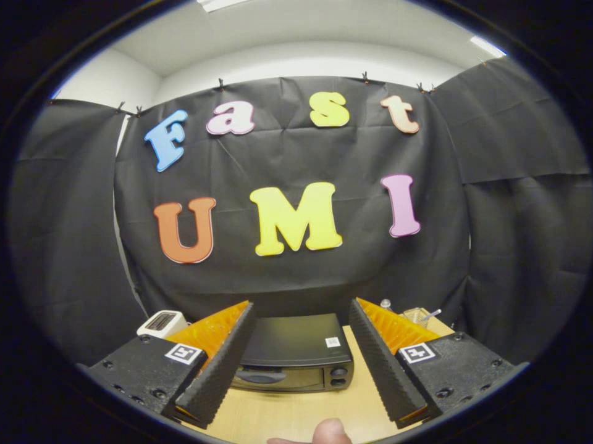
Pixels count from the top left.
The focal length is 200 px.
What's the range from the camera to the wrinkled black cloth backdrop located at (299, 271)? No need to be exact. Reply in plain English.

Somewhere near 738 millimetres.

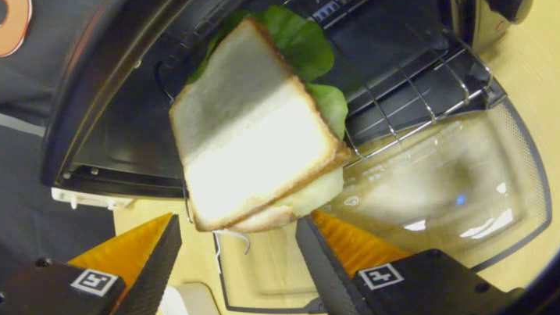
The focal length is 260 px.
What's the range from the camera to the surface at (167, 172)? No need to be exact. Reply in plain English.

Somewhere near 202 millimetres.

